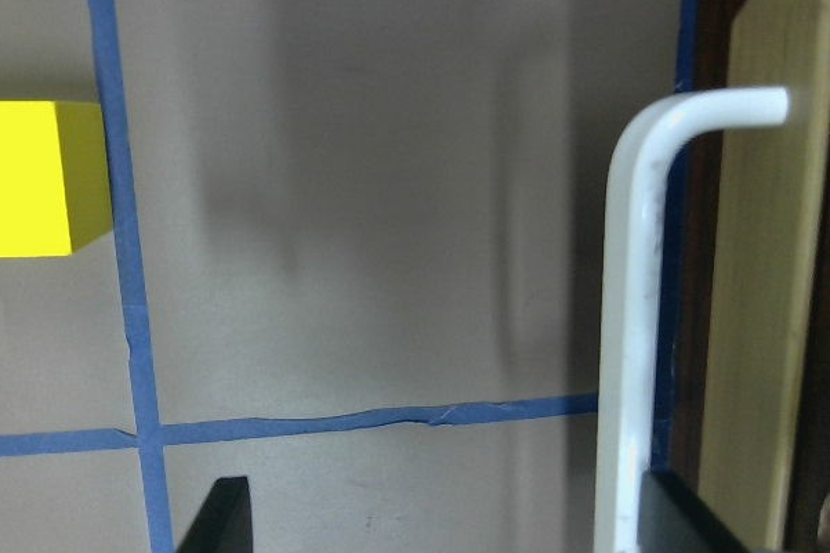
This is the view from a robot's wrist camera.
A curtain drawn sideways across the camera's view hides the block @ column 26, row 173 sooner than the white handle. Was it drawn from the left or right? left
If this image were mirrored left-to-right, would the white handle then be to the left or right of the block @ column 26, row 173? left
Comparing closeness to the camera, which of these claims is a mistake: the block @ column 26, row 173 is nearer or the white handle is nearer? the block is nearer
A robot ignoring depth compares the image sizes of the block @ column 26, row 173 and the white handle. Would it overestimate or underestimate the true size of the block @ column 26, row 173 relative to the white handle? underestimate
